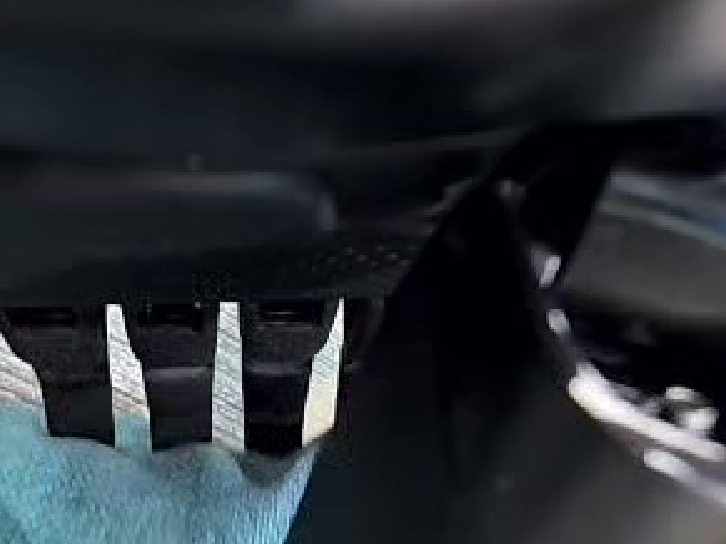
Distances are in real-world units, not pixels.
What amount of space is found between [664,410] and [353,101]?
3.6 centimetres

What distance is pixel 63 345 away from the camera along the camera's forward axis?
0.107m

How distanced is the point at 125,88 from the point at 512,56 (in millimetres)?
28

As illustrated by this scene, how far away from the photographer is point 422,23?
5.5cm

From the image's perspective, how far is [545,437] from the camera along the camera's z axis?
0.059 meters

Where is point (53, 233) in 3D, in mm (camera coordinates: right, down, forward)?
(-30, -4, 71)

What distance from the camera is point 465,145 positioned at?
0.218 ft

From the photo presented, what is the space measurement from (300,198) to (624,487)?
36 millimetres

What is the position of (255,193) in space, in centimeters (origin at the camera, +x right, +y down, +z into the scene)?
(-1.0, -0.7, 6.9)

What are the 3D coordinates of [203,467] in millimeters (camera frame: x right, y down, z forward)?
(-28, 35, 129)

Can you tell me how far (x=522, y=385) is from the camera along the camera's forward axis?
0.061 m

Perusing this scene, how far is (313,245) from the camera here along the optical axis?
0.079 metres

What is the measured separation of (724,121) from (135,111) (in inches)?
1.80

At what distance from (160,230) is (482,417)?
1.35 inches

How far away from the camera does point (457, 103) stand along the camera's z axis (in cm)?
6.1

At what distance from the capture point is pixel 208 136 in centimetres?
6.2

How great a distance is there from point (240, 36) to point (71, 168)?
0.020 m

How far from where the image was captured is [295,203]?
0.232 ft
